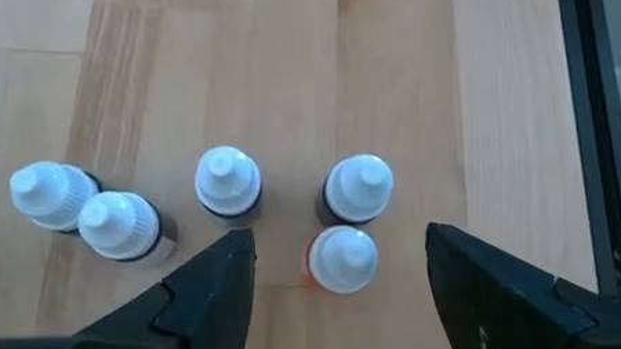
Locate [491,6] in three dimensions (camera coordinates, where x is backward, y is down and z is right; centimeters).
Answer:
(-18.0, -6.8, 7.3)

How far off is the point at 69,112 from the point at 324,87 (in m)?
0.092

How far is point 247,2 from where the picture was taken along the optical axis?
0.171m

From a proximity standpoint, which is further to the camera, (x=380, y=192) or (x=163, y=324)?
(x=380, y=192)

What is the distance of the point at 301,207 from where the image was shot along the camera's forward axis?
0.503 ft

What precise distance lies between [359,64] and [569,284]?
4.47 inches

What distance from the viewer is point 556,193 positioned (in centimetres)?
16.2

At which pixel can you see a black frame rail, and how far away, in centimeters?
[583, 100], 17.3 centimeters

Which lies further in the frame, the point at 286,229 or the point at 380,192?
the point at 286,229

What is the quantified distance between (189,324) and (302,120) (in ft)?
0.352

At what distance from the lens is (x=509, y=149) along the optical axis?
6.49 inches

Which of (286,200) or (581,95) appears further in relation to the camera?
(581,95)

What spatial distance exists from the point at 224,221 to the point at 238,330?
6.5 centimetres

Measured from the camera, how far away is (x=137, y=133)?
155 mm

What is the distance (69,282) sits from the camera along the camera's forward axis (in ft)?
0.463

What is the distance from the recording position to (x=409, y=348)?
145mm

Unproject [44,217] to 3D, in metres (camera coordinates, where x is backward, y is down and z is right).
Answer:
(-0.108, 0.011, -0.065)

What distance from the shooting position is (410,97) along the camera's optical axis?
16.7cm
